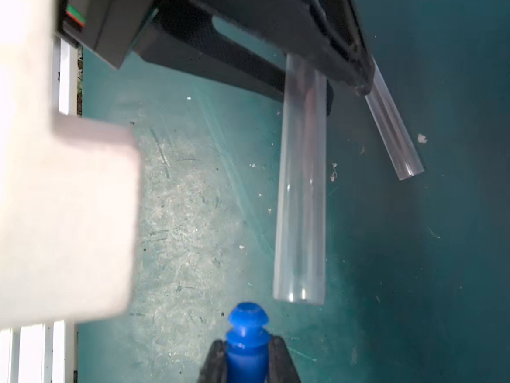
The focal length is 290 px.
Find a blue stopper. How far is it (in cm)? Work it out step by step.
Pixel: (245, 355)
Opposite edges: (226, 350), (267, 350)
Size in pixels = 267 − 226 = 41 px
True size ≈ 1.2 cm
Distance from the camera = focal length × true size ÷ size in pixels = 290 × 1.2 ÷ 41 = 8.5 cm
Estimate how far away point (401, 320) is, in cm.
18.3
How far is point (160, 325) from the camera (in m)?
0.211
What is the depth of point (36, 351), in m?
0.225
